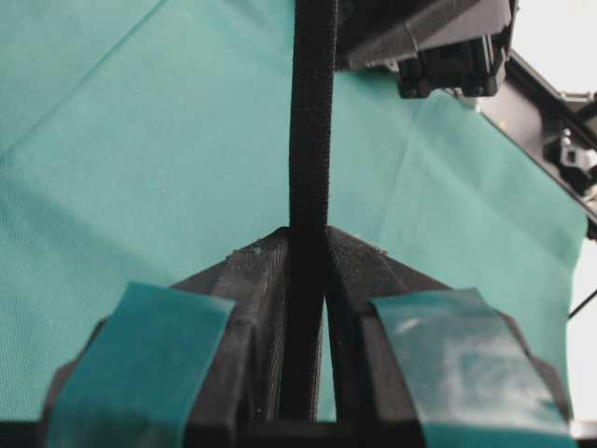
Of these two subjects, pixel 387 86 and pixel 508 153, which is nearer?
pixel 387 86

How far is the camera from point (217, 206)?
0.398 metres

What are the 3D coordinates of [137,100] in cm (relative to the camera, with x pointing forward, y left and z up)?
(40.2, 10.3, 8.1)

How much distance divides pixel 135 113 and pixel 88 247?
4.25 inches

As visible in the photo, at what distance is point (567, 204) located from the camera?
67.8cm

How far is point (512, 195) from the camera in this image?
0.628 metres

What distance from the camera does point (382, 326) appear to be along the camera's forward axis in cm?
7.6

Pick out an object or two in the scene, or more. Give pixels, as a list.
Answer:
- strip [312, 111]

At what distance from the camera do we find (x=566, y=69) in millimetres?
906

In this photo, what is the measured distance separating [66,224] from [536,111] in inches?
25.40

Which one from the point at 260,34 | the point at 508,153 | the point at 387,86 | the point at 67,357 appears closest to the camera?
the point at 67,357

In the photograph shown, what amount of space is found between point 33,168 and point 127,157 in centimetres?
5.9

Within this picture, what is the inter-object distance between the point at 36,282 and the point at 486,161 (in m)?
0.477

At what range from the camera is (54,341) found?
0.298 meters

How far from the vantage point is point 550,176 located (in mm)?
697

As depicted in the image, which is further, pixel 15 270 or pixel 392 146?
pixel 392 146

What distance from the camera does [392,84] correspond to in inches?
23.39

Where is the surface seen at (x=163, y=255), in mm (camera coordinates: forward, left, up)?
(357, 75, -21)
